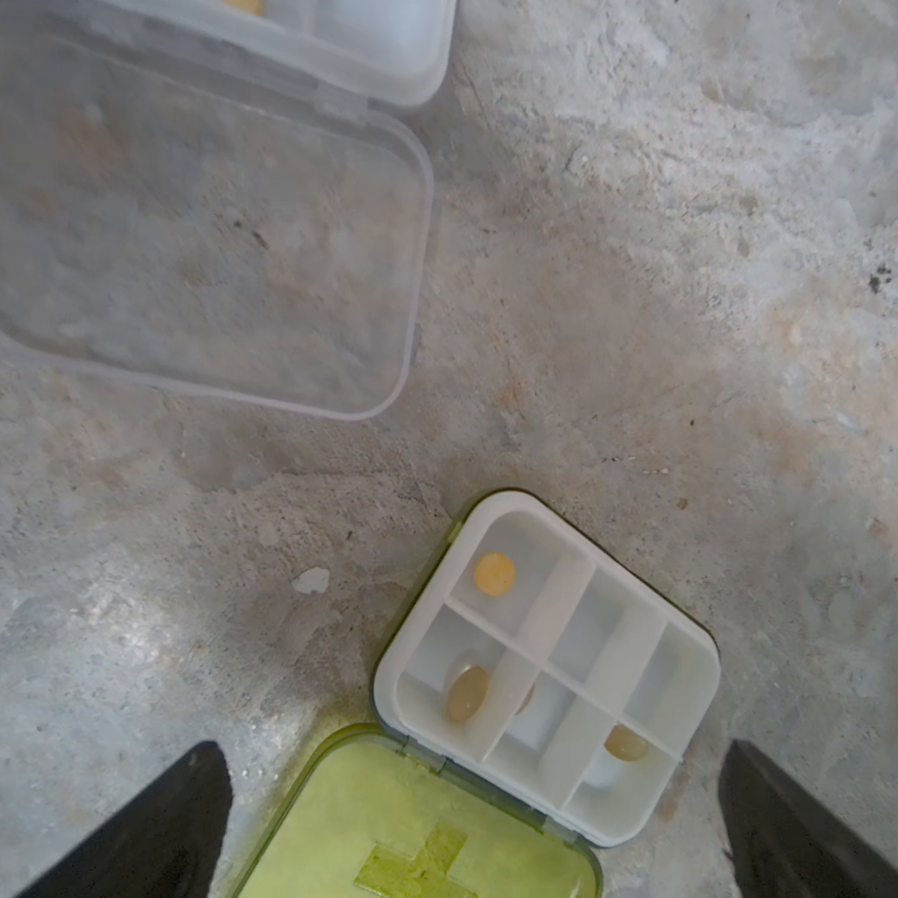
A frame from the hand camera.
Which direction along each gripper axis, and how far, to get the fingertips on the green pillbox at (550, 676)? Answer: right: 25 millimetres, down: 34 millimetres, forward: 52 millimetres
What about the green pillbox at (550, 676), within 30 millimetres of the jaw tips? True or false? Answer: false
